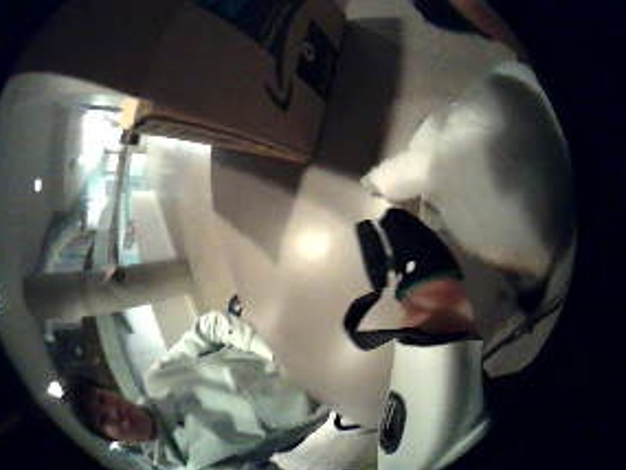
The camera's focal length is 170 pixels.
[request] Camera-to-point at (189, 330) range? Answer in a sentence.
[reply] I'd say 42.4 centimeters.
[request] Camera-to-point at (218, 317) range? Answer in a sentence.
[reply] I'd say 44.6 centimeters.
[request] Camera-to-point at (271, 240) range? Answer in a sentence.
[reply] I'd say 20.6 centimeters.
[request] Camera-to-point at (334, 299) range? Answer in a sentence.
[reply] I'd say 17.2 centimeters.
[request] Camera-to-point at (295, 286) range? Answer in a sentence.
[reply] I'd say 19.5 centimeters.
[request] Camera-to-point at (264, 273) range? Answer in a sentence.
[reply] I'd say 21.9 centimeters.
[request] distance from camera to the point at (282, 170)? Answer in a sentence.
[reply] The point at (282, 170) sits about 18.4 centimeters away.
